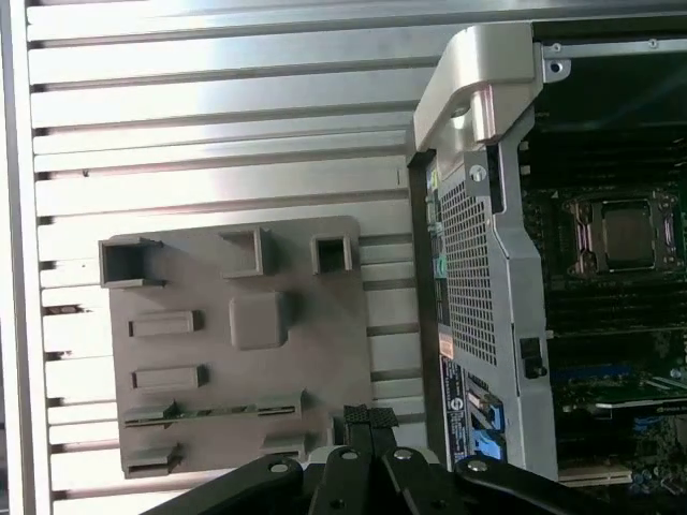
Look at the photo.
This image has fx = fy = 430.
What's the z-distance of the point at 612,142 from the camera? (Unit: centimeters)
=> Roughly 36.4cm.
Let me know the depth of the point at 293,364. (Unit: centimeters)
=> The depth is 36.4cm.
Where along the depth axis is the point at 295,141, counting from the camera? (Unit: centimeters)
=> 37.9cm, roughly.
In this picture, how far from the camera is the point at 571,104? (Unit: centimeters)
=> It's 30.2cm away.
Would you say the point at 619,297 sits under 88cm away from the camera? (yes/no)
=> yes
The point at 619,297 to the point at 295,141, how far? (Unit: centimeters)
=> Roughly 31.1cm.
